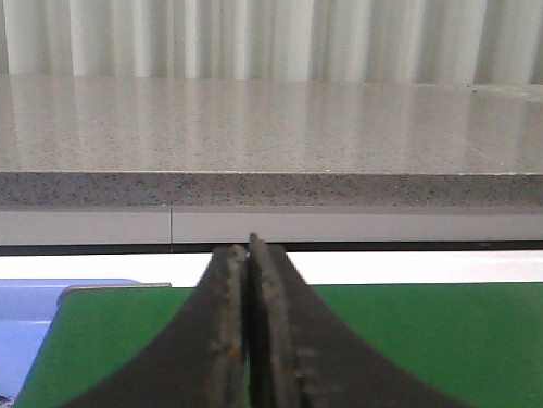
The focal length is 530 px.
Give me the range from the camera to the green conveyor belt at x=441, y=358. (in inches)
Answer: 13.4 inches.
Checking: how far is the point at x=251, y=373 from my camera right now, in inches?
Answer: 4.7 inches.
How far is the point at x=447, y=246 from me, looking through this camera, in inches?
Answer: 25.2 inches.
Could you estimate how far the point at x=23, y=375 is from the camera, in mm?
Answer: 403 millimeters.
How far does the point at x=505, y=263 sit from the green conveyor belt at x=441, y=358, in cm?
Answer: 30.7 centimeters.
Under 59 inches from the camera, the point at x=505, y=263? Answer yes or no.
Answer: Yes.
